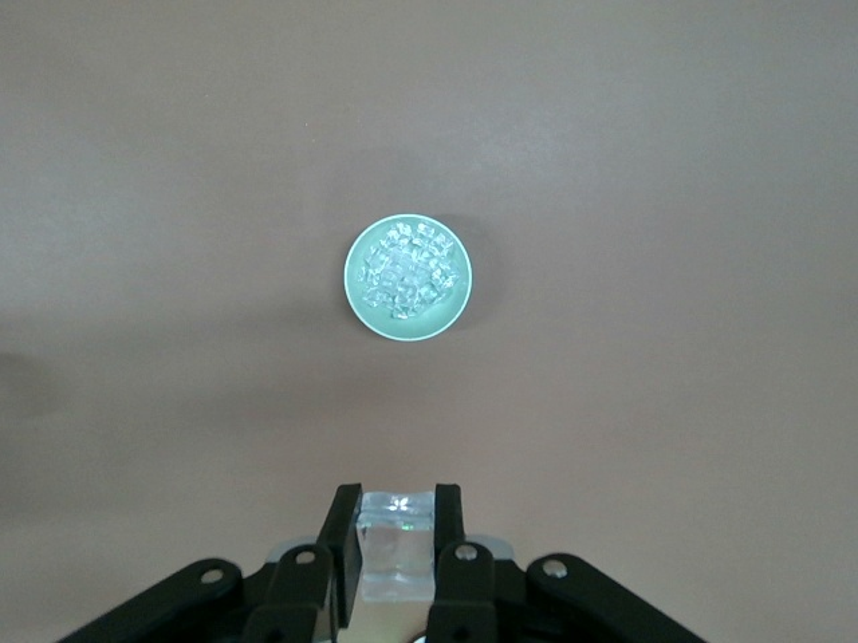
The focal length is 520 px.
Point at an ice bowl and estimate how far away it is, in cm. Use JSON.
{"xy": [408, 276], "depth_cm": 57.2}
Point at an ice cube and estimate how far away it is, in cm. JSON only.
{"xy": [394, 539], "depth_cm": 15.0}
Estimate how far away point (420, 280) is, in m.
0.573
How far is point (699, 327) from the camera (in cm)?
60.9
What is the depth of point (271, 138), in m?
0.566
